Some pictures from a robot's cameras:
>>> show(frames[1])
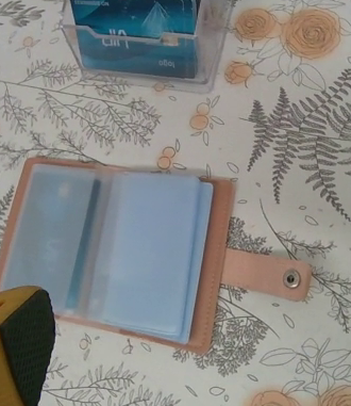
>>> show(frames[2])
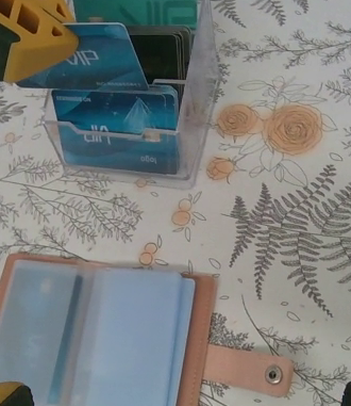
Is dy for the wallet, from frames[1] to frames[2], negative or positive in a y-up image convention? negative
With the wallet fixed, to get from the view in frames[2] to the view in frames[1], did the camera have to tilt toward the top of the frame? no
